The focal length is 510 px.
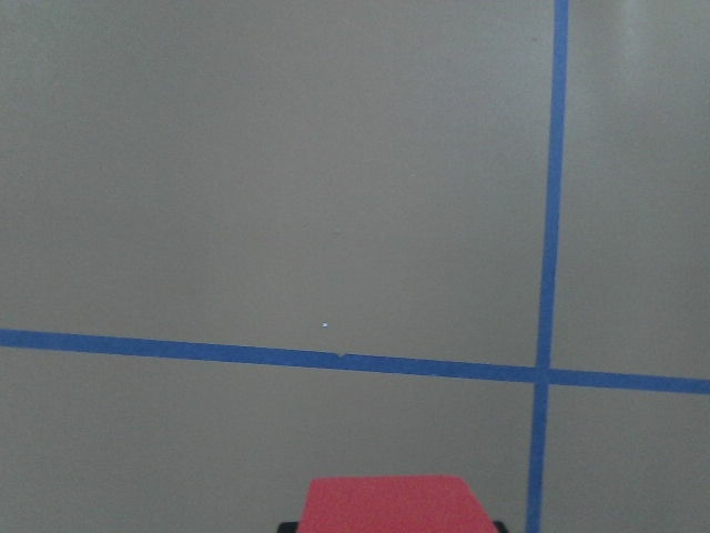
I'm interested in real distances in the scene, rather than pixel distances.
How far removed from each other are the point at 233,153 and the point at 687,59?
13.13 inches

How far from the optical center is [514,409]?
33.6 cm

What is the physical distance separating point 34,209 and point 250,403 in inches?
6.84

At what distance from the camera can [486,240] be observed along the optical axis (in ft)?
1.125

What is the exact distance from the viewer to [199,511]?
306mm

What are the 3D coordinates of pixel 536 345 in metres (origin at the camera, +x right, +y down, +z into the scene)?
(0.120, 0.051, 0.341)

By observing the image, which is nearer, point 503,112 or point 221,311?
point 221,311

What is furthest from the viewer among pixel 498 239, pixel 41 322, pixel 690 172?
pixel 690 172

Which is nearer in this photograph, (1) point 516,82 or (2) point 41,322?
(2) point 41,322

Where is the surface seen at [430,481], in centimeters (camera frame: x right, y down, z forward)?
(2.3, 6.5, 15.8)

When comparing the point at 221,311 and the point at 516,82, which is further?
the point at 516,82

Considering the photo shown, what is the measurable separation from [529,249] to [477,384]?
97 millimetres

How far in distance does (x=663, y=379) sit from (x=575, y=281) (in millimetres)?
91

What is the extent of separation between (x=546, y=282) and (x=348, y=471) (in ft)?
0.584

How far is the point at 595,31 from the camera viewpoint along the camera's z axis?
36.7 centimetres

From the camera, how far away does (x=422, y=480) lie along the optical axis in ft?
0.520

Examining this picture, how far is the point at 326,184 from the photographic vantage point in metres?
0.332

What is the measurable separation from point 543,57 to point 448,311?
0.191 m

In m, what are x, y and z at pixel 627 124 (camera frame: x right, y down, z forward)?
(0.193, -0.102, 0.364)

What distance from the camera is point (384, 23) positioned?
347mm

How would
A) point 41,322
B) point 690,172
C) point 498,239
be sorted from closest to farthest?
point 41,322 < point 498,239 < point 690,172

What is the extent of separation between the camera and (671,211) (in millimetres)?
362

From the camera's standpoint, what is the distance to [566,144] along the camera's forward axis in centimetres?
35.6
